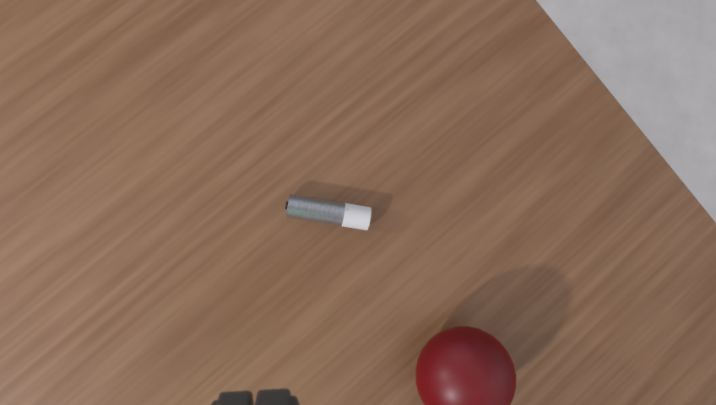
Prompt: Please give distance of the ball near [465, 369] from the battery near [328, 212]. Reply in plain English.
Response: Best guess: 11.6 centimeters.

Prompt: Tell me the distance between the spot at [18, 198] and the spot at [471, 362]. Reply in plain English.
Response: I'd say 27.3 centimeters.

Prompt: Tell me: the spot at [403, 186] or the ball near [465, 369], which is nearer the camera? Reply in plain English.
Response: The ball near [465, 369] is in front.

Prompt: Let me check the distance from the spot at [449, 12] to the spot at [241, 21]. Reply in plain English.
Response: My estimate is 13.2 centimeters.

